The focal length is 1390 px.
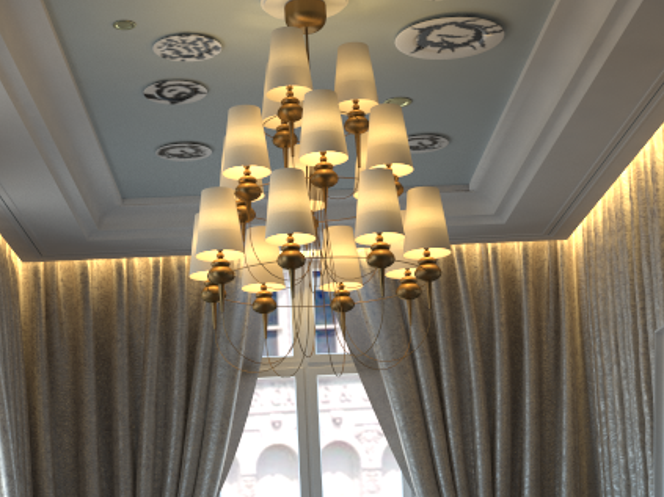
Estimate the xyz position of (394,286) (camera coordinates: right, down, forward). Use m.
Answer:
(0.57, 0.35, 12.65)

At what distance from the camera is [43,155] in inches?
382

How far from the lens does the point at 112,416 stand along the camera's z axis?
12.2m

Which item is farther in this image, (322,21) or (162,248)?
(162,248)

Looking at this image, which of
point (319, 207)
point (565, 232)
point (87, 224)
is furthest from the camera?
point (565, 232)

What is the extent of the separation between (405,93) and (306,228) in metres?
2.85

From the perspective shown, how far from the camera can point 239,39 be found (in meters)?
8.54

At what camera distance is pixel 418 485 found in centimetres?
1204

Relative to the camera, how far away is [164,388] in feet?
40.9

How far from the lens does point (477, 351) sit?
1248 cm

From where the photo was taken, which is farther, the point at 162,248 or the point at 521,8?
the point at 162,248

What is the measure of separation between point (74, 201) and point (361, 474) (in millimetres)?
9122

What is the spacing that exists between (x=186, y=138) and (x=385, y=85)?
167cm

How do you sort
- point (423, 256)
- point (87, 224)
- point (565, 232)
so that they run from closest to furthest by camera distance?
point (423, 256) < point (87, 224) < point (565, 232)

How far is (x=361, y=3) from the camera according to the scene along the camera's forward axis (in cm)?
814

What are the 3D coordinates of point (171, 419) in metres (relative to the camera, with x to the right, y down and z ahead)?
(-1.42, 1.51, 12.22)

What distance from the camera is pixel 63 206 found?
10858mm

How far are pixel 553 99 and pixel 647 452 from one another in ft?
9.33

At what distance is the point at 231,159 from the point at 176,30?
131 cm

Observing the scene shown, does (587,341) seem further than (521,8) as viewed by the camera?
Yes

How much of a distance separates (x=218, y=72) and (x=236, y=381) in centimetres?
398

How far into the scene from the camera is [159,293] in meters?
12.5

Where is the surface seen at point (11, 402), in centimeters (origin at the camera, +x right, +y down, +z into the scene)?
(-262, 126, 1127)
